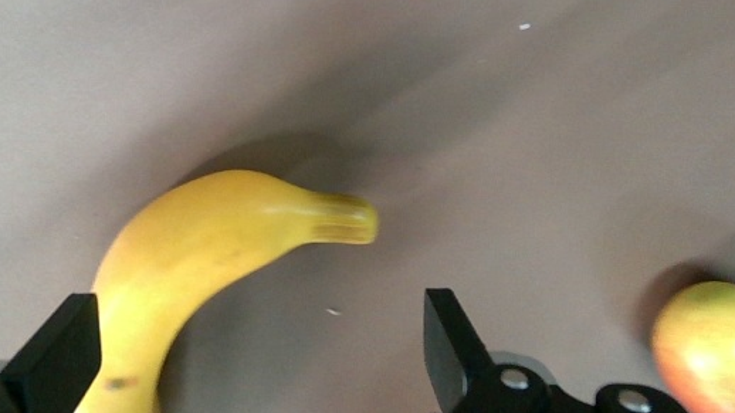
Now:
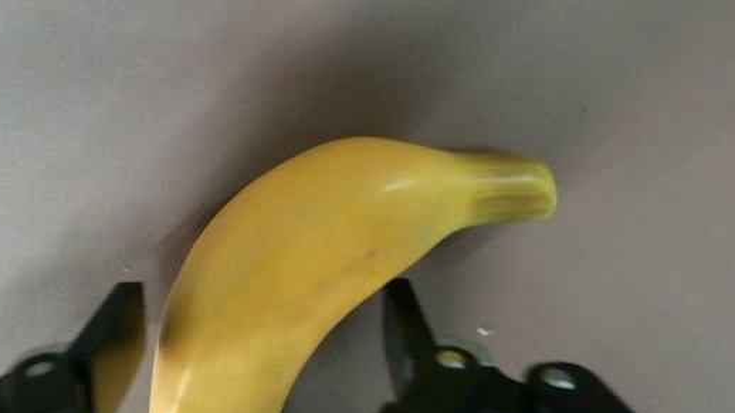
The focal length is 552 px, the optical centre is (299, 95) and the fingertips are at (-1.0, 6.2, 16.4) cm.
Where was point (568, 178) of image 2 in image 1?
[402, 213]
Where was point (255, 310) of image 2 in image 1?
[154, 282]
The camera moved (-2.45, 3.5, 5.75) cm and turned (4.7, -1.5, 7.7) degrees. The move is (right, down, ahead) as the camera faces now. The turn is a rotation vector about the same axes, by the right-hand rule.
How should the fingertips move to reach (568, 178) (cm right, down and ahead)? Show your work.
Same point in image 1: (402, 213)
Lens distortion: small
With the camera's turn undone = (402, 213) rotated by (-4.7, 1.5, -7.7) degrees = (438, 246)
Shift in x = 438 - 568 = -130 px
Pixels from centre = 438 - 299 = 139 px
Depth = (focal length * move right - pixels from centre * move ahead) / shift = (552 * (-2.45) - 139 * 5.75) / (-130) = (-1352.4 - 799.25) / (-130) = -2151.65 / (-130) = 16.6 cm
Right of the camera = (x - centre x) * depth / focal length = (568 - 299) * 16.6 / 552 = 8.1 cm
Down from the camera = (y - centre y) * depth / focal length = (178 - 95) * 16.6 / 552 = 2.5 cm
From the fingertips = (right, down, depth) - fingertips = (8.1, 2.5, 16.6) - (-1.0, 6.2, 16.4) = (9.1, -3.7, 0.2) cm
If I closed now, would that point be between the fingertips? no
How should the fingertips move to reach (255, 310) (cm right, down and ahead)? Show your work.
Same point in image 1: (154, 282)
Lens distortion: small
With the camera's turn undone = (154, 282) rotated by (-4.7, 1.5, -7.7) degrees = (195, 350)
Shift in x = 195 - 255 = -60 px
Pixels from centre = 195 - 299 = -104 px
Depth = (focal length * move right - pixels from centre * move ahead) / shift = (552 * (-2.45) - (-104) * 5.75) / (-60) = (-1352.4 - (-598)) / (-60) = -754.4 / (-60) = 12.6 cm
Right of the camera = (x - centre x) * depth / focal length = (255 - 299) * 12.6 / 552 = -1.0 cm
Down from the camera = (y - centre y) * depth / focal length = (310 - 95) * 12.6 / 552 = 4.9 cm
From the fingertips = (right, down, depth) - fingertips = (-1.0, 4.9, 12.6) - (-1.0, 6.2, 16.4) = (0.0, -1.3, -3.8) cm
If I closed now, would that point be between the fingertips? maybe
